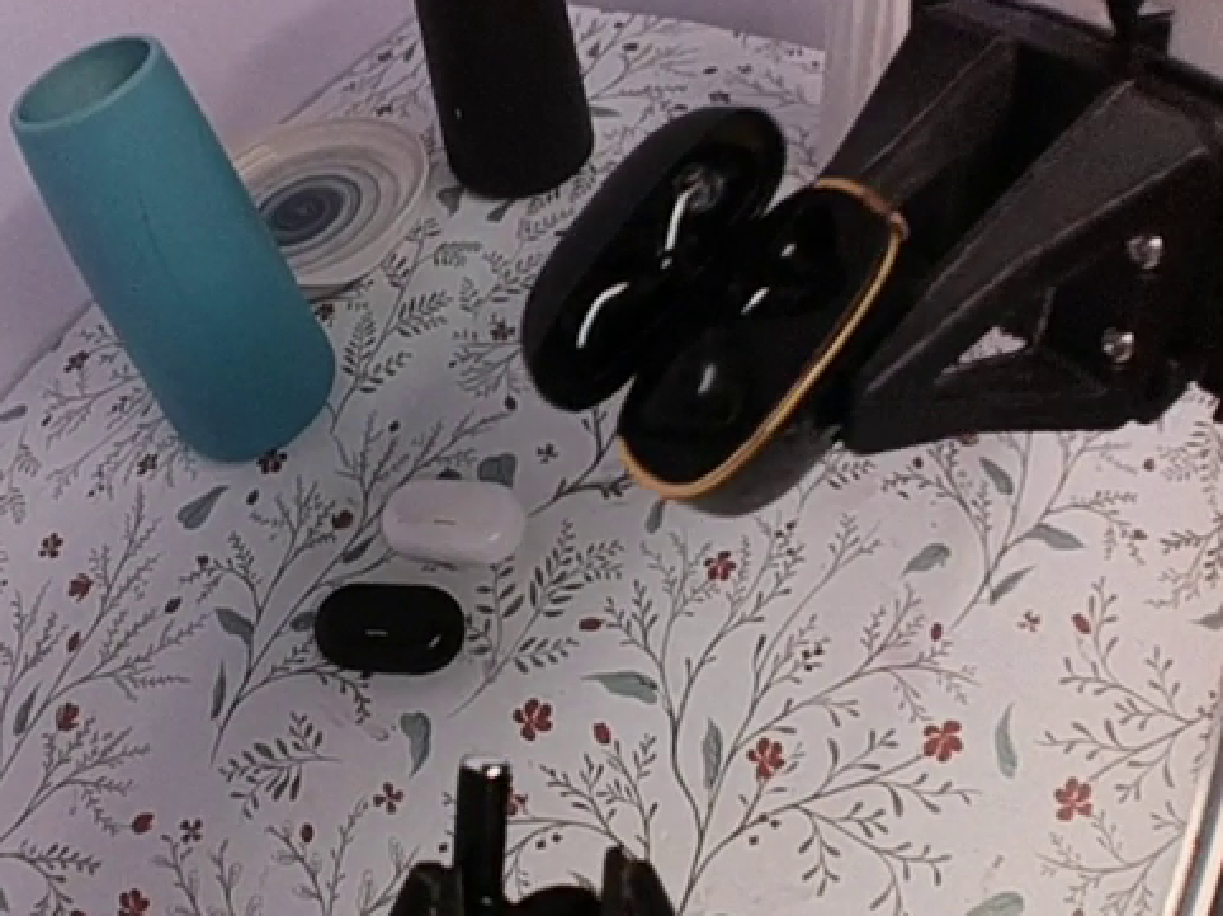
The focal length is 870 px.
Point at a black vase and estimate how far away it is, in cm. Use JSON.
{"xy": [493, 13], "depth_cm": 43.3}
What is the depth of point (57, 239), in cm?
51.7
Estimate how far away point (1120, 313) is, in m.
0.126
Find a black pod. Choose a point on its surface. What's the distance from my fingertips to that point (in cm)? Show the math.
Where the fingertips would meet: pixel (530, 895), depth ≈ 9.4 cm
Black pod: pixel (374, 628), depth ≈ 35.5 cm
Forward = object depth − fingertip depth = 35.5 − 9.4 = 26.1 cm
Right of the fingertips ≈ -6.5 cm
Down from the fingertips ≈ 1.9 cm
Straight-line distance = √(forward² + right² + down²) = √(26.1² + (-6.5)² + 1.9²) = 27.0 cm
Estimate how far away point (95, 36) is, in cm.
47.8
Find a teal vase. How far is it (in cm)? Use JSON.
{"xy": [171, 247], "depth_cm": 33.5}
